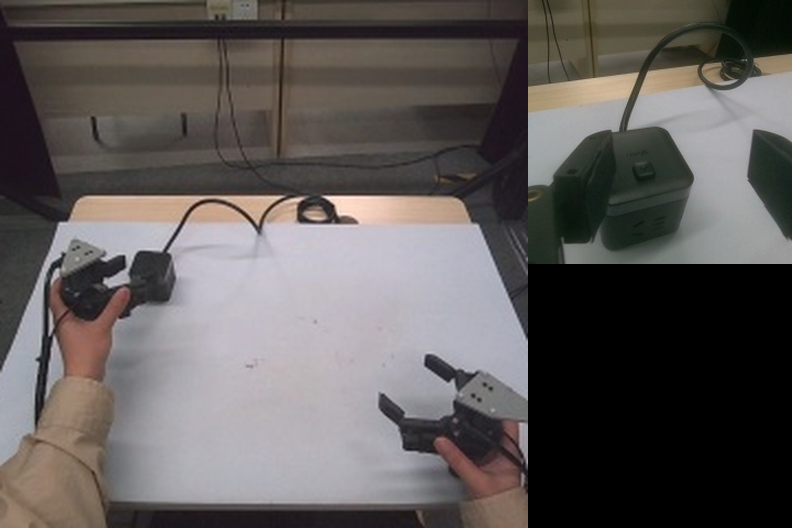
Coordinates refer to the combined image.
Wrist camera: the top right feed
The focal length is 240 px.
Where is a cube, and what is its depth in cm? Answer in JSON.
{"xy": [648, 181], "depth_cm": 14.2}
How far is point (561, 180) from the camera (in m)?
0.071
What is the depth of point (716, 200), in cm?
20.6
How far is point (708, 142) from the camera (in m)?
0.263
